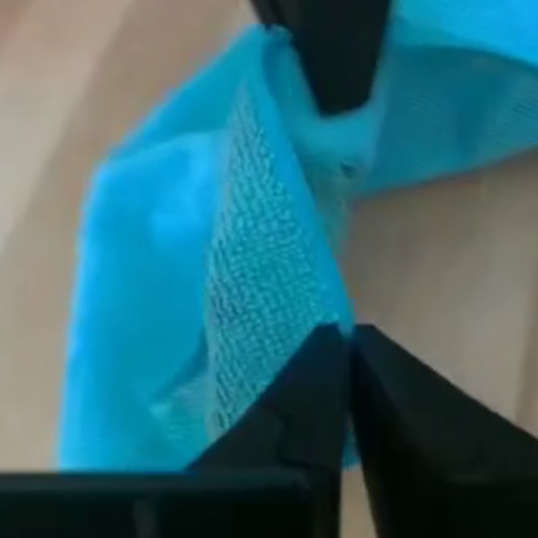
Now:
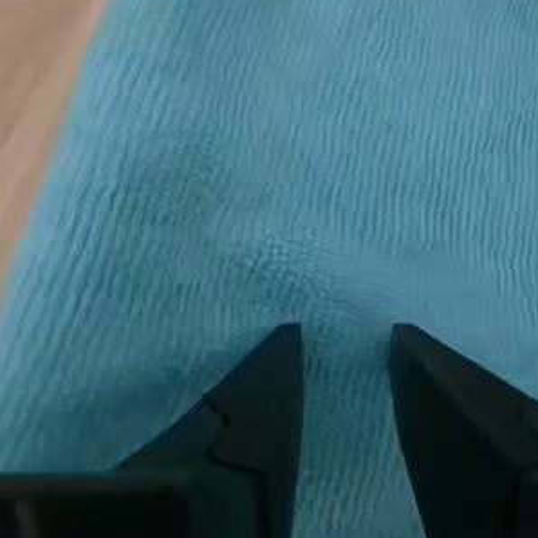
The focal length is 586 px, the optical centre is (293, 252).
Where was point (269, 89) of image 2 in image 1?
hidden
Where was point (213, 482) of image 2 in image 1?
on the gripper
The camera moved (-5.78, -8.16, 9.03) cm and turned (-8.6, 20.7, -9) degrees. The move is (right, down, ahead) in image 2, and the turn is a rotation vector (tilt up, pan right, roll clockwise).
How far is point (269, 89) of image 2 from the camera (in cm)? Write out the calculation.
In image 1: hidden, so can't triangulate
Depth by eye ≈ 12.8 cm
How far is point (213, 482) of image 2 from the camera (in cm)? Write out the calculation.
In image 1: it moves with the camera, so can't triangulate
Depth by eye ≈ 3.9 cm
